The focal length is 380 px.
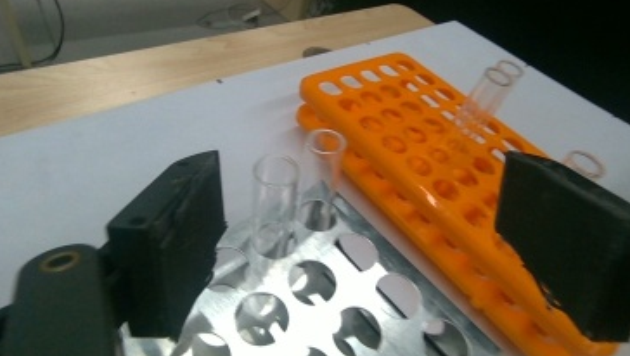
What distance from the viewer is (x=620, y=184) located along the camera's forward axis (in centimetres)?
35.4

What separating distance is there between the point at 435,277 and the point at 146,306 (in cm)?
21.2

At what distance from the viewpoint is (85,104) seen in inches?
12.24

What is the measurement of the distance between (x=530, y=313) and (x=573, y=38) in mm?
999

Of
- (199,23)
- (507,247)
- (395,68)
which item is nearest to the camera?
(507,247)

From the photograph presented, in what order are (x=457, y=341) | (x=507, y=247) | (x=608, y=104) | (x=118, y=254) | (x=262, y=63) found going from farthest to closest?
1. (x=608, y=104)
2. (x=262, y=63)
3. (x=507, y=247)
4. (x=457, y=341)
5. (x=118, y=254)

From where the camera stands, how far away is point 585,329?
0.072 m

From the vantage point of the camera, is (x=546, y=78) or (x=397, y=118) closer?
(x=397, y=118)

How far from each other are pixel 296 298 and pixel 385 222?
14.1 centimetres

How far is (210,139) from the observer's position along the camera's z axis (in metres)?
0.285

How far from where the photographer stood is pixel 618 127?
428 mm

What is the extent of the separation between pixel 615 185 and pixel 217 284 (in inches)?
15.30

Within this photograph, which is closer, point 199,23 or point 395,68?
point 395,68

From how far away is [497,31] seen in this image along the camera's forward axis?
1075mm

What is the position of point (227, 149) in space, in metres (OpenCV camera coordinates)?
(-0.065, -0.022, 0.282)

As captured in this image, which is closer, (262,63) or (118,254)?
(118,254)

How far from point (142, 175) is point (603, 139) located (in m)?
0.460

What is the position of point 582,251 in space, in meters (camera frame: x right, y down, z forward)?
(0.052, 0.014, 0.072)

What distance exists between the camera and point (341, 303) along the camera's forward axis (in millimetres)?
139

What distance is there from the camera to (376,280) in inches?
5.85

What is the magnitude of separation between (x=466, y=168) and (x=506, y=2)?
1023mm

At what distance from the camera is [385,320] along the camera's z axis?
138 millimetres

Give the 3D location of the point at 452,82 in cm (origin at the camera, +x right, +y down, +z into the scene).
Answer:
(15.7, -11.0, 42.3)
